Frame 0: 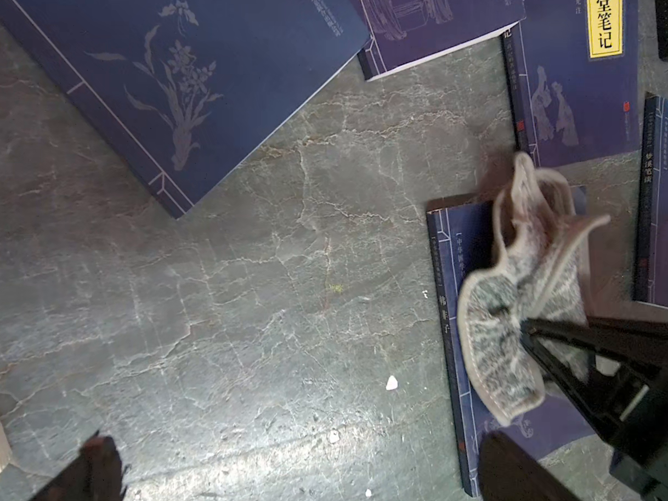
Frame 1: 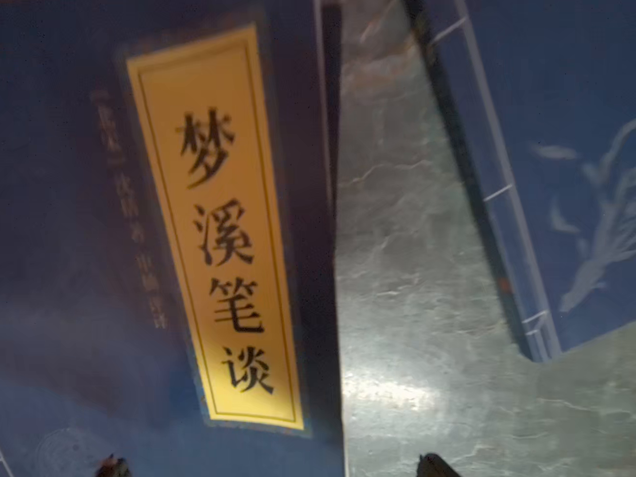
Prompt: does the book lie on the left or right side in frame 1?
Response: left

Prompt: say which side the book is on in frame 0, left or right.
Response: left

